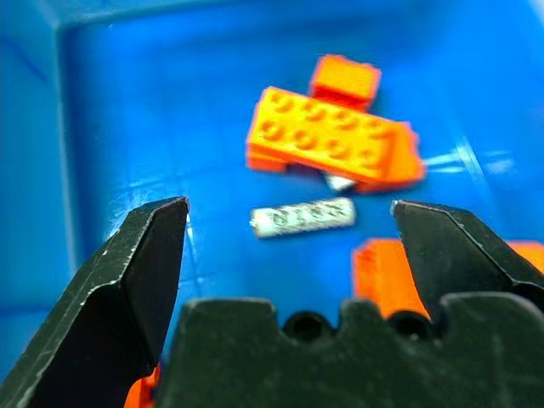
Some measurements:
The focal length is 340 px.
(1) Check which of the battery located at column 303, row 217 and the surface at column 430, row 220 is farther from the camera.
Solution: The battery located at column 303, row 217
(2) what is distance of the long orange block located at column 335, row 140 to the camera
(Unit: meters) A rough figure will do.
Solution: ~0.14 m
(3) Distance of the surface at column 500, row 165 from the lens? (Unit: meters) A rough figure will do.
Solution: ~0.16 m
(4) Estimate the camera's range to the surface at column 246, row 239. (Unit: meters) A rough figure will do.
Solution: ~0.16 m
(5) The surface at column 284, row 262 or the surface at column 290, row 41: which one is farther away from the camera?
Solution: The surface at column 290, row 41
(6) From the camera's viewpoint, is the surface at column 256, row 13 closer in than the surface at column 206, row 202? Write 1 for yes and 0 for no.
Solution: 0
